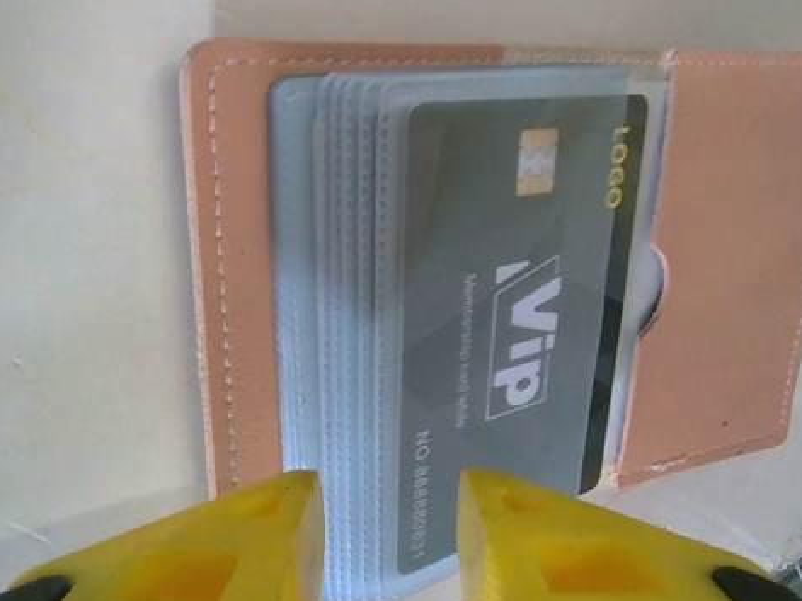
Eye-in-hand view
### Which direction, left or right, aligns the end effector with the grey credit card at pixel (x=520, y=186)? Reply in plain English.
The grey credit card at pixel (x=520, y=186) lies to the gripper's right.

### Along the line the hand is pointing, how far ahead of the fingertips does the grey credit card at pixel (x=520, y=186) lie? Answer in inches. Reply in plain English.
Only counting the approach direction, the grey credit card at pixel (x=520, y=186) is forward of the fingertip plane by 1.4 inches.

